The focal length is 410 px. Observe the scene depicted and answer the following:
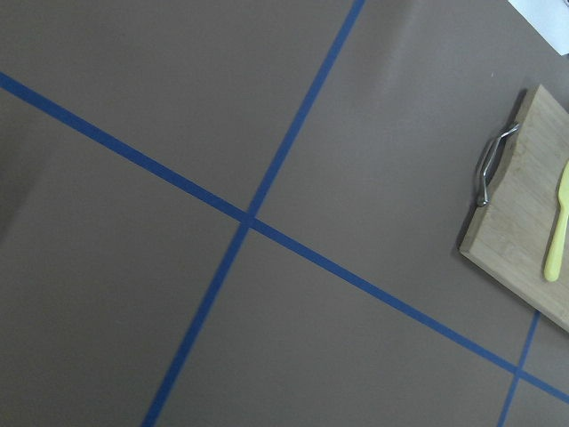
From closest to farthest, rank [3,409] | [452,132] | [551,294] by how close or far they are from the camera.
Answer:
[3,409] → [452,132] → [551,294]

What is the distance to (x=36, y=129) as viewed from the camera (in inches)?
12.22

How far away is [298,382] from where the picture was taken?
0.40m

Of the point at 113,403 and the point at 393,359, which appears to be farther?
the point at 393,359

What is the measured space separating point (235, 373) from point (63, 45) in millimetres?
305

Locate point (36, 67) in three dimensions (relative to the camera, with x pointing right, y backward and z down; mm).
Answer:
(-187, -310, -112)

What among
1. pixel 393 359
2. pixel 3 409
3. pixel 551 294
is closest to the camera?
pixel 3 409

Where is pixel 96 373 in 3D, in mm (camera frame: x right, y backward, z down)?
(-149, -327, 124)

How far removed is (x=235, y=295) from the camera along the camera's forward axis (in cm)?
37.1

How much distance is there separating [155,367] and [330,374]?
16.9 centimetres

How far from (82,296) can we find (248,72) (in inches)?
9.30

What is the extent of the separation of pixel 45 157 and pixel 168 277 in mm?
132

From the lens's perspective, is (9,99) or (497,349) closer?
(9,99)

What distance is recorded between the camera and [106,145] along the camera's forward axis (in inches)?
12.96

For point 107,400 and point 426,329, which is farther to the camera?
point 426,329

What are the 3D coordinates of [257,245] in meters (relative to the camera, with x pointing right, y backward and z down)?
(-0.025, -0.379, 0.027)

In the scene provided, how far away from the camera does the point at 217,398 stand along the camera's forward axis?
0.36 metres

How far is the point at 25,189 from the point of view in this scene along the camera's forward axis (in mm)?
308

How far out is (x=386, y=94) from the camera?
435 millimetres

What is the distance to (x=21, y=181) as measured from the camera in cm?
30.7

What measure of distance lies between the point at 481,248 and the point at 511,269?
56 mm

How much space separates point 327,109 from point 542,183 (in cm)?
30.1

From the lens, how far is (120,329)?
33.4 cm
